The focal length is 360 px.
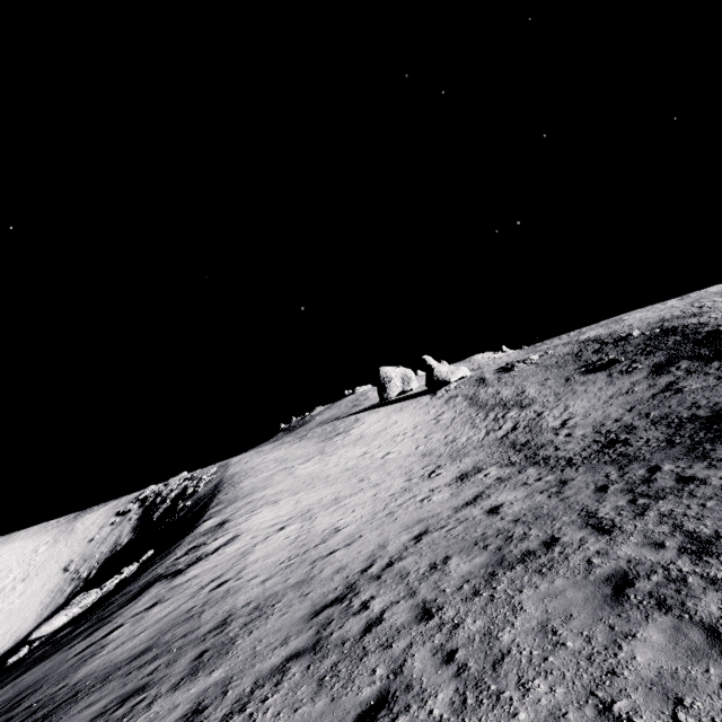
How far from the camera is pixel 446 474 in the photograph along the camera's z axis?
21.8m

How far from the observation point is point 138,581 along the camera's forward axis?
56.1ft

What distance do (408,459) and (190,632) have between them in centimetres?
2198

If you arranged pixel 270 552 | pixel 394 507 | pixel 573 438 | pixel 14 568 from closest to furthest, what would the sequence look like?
pixel 270 552
pixel 394 507
pixel 573 438
pixel 14 568

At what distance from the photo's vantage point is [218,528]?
2177cm

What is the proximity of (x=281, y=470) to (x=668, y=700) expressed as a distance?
3514cm

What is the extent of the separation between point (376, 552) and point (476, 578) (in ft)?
15.1

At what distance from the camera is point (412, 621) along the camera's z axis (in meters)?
6.31

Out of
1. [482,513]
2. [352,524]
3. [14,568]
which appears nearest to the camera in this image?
[482,513]

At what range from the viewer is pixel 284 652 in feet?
21.9

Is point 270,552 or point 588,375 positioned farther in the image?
point 588,375

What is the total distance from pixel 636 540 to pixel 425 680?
15.3 ft

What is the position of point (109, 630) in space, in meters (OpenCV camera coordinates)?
(-8.16, 8.75, 11.73)

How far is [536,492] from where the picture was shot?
12.5m

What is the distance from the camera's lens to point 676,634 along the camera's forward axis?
407 centimetres

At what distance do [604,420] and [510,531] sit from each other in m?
16.4

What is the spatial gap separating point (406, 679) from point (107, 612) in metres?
15.5

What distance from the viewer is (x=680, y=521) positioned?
677 centimetres

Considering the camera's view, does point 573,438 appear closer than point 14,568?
Yes

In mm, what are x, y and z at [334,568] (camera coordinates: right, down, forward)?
(-792, 6182, 10781)

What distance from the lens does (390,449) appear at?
114ft

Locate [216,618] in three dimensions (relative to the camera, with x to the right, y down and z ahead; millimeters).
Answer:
(-3896, 6929, 9703)

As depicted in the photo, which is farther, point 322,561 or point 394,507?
point 394,507
